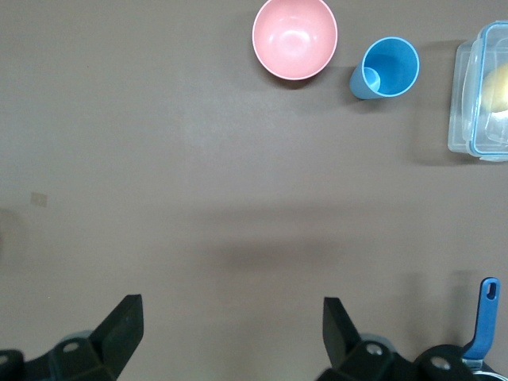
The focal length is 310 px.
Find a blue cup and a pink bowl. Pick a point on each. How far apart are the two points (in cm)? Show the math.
Blue cup: pixel (386, 71), depth ≈ 50.8 cm
Pink bowl: pixel (295, 33), depth ≈ 51.7 cm
Gap in the image plane ≈ 16.6 cm
Depth gap = 51.7 − 50.8 = 0.9 cm
Distance = √(gap in the image plane² + depth gap²) = √(16.6² + 0.9²) = 16.6 cm
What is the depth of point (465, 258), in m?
0.58
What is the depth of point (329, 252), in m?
0.58
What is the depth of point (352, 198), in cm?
56.7
